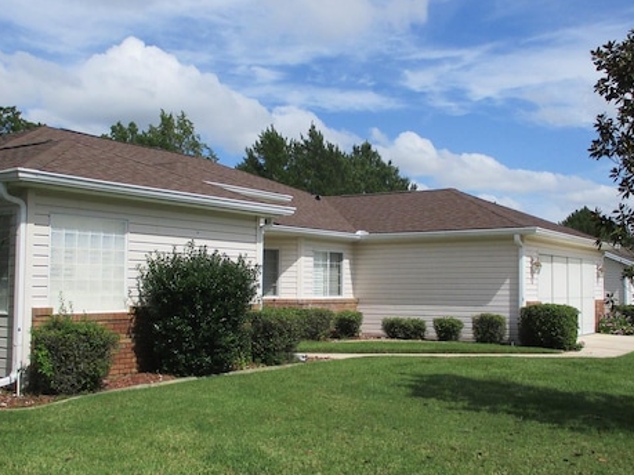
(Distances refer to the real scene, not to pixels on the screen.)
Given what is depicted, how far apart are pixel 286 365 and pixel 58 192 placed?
5.18m

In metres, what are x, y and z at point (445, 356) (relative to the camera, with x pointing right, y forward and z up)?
(2.78, 15.56, -2.58)

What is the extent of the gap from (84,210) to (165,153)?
24.9 ft

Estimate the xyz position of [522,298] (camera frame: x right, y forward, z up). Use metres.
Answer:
(5.43, 19.02, -1.62)

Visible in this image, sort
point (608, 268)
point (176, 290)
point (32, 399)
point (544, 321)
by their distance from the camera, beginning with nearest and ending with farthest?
point (32, 399) → point (176, 290) → point (544, 321) → point (608, 268)

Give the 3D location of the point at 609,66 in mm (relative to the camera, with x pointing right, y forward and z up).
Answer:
(3479, 8563, 2026)

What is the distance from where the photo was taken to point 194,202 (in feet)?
41.3

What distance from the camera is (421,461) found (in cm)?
659

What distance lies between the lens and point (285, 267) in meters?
19.9

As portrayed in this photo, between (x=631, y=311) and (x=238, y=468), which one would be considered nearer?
(x=238, y=468)

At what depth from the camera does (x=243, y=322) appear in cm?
1265

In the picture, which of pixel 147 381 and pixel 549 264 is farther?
pixel 549 264

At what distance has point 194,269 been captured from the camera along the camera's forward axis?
1178 centimetres

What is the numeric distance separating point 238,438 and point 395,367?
20.1 feet

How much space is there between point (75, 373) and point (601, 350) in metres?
13.8

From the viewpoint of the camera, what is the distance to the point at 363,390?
34.5 ft

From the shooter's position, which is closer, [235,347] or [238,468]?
[238,468]

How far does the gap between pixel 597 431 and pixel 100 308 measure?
7463 mm

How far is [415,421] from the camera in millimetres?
8359

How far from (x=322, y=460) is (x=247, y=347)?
642 cm

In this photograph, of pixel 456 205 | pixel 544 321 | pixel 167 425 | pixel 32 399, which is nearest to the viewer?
pixel 167 425

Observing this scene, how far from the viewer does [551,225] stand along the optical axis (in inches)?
866

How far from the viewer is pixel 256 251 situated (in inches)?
566
